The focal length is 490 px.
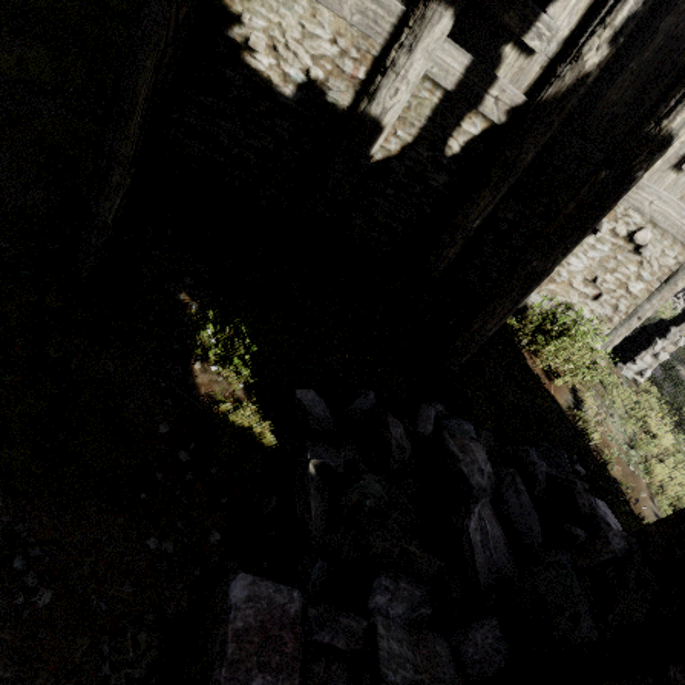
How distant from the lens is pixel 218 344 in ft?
17.8

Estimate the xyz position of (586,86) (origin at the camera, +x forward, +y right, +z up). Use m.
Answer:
(6.98, 3.05, 3.17)

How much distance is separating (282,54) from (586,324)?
6767mm

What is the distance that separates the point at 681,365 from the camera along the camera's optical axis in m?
14.7

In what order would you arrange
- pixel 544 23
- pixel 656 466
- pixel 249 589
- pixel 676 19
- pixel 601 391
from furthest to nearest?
pixel 601 391, pixel 656 466, pixel 676 19, pixel 544 23, pixel 249 589

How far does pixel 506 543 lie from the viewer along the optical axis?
4.60m

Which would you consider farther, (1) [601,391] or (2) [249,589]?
(1) [601,391]

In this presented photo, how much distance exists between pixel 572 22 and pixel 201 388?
20.6 ft

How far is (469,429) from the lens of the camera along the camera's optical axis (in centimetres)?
657

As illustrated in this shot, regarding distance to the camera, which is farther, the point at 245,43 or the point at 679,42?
the point at 679,42

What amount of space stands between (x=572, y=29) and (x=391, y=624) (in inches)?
282

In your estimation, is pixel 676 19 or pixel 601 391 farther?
pixel 601 391

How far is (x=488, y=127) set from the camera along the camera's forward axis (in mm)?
7347

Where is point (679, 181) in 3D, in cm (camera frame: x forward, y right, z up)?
(857, 525, 243)

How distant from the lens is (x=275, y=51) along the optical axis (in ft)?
20.3

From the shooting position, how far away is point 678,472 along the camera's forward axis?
9215 mm

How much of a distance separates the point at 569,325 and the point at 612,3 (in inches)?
187

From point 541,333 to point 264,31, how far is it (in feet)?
21.8

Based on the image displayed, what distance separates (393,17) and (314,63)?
0.99 metres

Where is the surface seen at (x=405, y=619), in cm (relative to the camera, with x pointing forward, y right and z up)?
(360, 48, -216)

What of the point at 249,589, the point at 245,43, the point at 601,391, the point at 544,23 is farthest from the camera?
the point at 601,391

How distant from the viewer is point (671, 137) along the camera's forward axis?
541 cm

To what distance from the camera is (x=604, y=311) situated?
1024 cm
